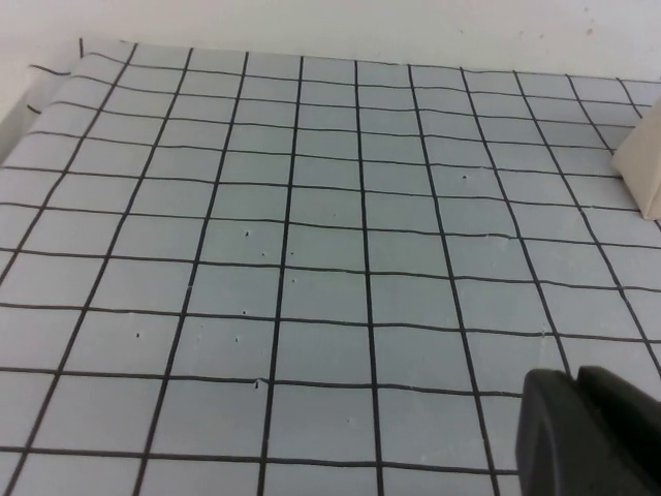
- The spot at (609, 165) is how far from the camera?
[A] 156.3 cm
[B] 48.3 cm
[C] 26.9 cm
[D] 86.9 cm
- B
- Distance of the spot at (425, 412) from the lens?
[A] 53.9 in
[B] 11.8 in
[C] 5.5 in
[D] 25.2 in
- B
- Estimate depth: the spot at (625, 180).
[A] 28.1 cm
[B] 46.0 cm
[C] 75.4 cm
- B
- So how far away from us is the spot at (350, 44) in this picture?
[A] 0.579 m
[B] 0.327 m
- A
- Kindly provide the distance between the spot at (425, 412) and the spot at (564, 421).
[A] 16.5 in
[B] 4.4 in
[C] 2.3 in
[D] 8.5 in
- D
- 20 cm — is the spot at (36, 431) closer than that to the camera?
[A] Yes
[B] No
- B
